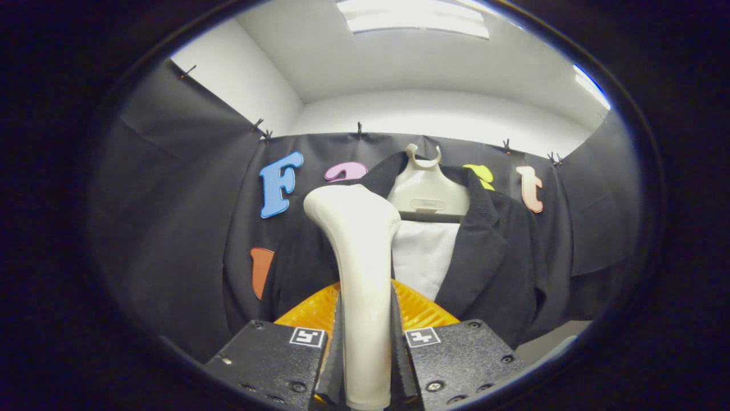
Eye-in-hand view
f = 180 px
From the camera, how far is pixel (465, 94)?
(A) 2651 mm (B) 1274 mm
Answer:
(B)
Which sits further from the lens, pixel (355, 282) or pixel (234, 270)?
(A) pixel (234, 270) (B) pixel (355, 282)
Answer:
(A)
Which is the more faraway one, pixel (482, 189) or pixel (259, 160)?
(A) pixel (482, 189) (B) pixel (259, 160)
Answer:
(B)
Pixel (377, 79) and pixel (223, 239): which is further from the camera?
(A) pixel (223, 239) (B) pixel (377, 79)
Answer:
(B)
